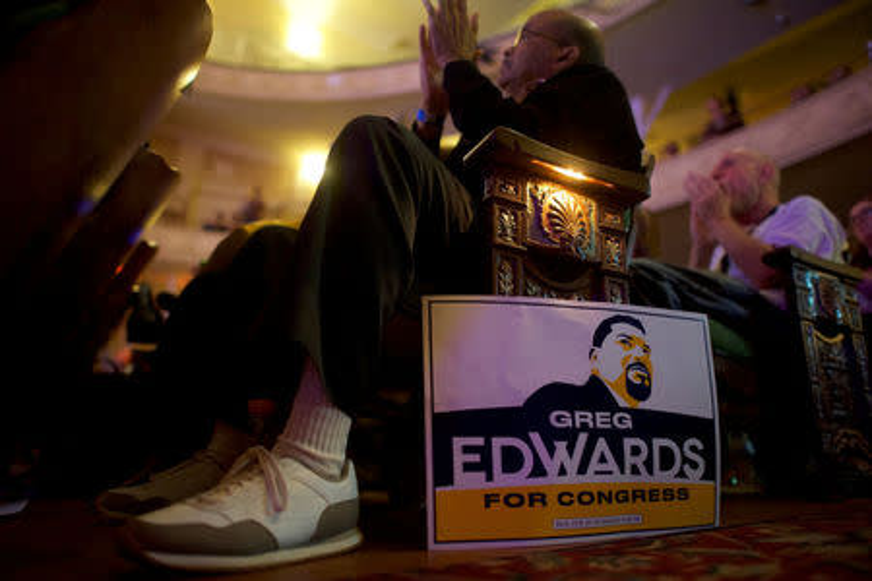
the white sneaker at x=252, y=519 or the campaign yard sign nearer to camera white sneaker
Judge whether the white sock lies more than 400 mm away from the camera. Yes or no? Yes.
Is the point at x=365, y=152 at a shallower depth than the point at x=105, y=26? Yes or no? No.
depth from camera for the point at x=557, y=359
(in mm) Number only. 792
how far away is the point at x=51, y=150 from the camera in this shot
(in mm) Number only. 653
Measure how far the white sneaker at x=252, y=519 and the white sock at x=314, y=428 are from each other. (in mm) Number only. 132
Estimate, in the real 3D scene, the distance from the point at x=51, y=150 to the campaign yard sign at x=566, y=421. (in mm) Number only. 715
